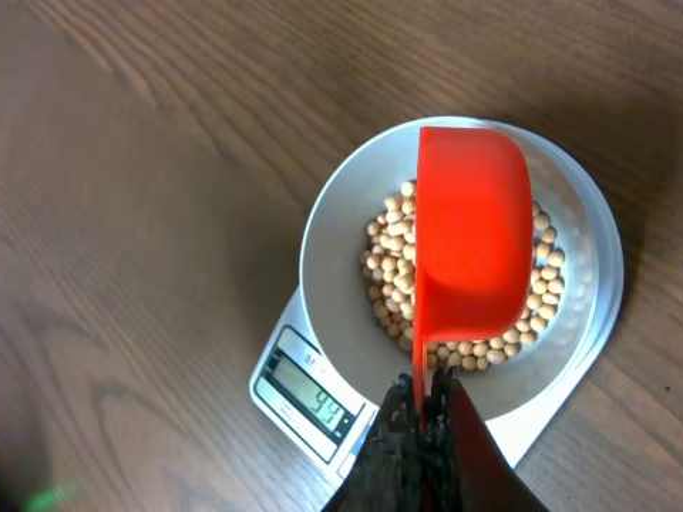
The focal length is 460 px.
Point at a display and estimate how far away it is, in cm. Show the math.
Location: (326, 410)
Edges: (278, 364), (339, 421)
Apparent size = sqrt((339 - 278)^2 + (421 - 364)^2) = 83 px
Physical size: about 5.1 cm
Distance = focal length * physical size / apparent size = 460 * 5.1 / 83 = 28.3 cm
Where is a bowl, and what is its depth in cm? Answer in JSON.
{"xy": [367, 357], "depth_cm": 20.4}
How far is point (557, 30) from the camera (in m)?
0.245
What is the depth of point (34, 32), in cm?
40.7
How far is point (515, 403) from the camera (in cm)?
16.6
